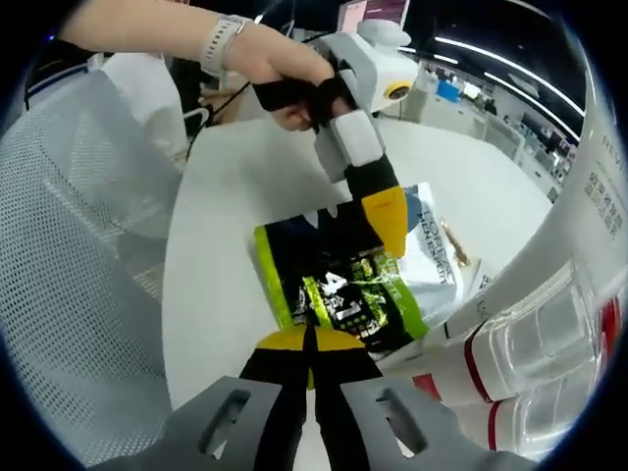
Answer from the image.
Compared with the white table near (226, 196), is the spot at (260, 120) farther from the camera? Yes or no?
Yes

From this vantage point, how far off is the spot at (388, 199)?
12.1 centimeters

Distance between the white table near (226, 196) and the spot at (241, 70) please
12.7 centimeters

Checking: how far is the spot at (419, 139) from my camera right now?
38.0 centimeters

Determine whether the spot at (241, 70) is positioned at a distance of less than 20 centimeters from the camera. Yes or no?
Yes

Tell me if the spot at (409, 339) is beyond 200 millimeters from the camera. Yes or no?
No

